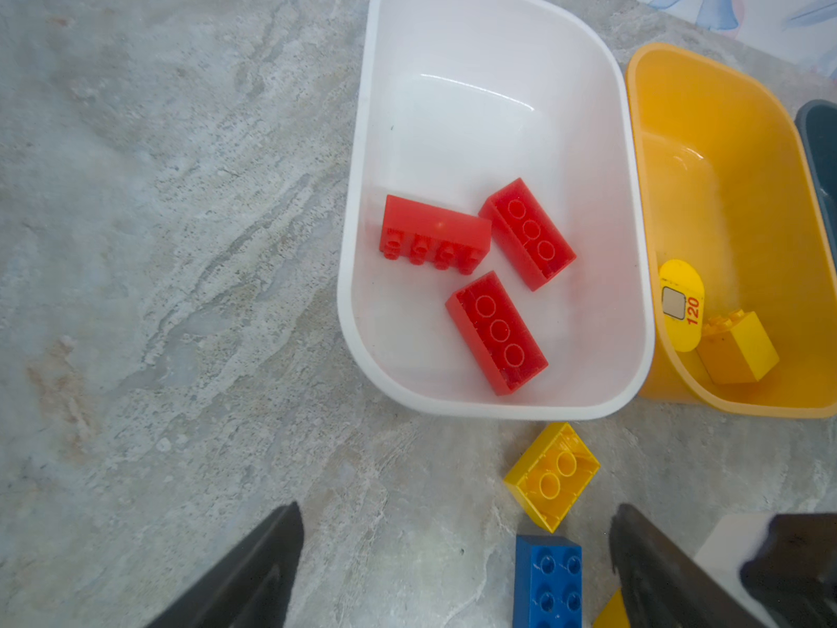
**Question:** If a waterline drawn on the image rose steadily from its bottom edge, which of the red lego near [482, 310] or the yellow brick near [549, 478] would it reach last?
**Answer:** the red lego

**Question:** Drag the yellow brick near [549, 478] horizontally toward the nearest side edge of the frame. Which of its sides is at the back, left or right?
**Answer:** left

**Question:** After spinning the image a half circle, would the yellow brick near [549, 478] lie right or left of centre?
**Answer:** left

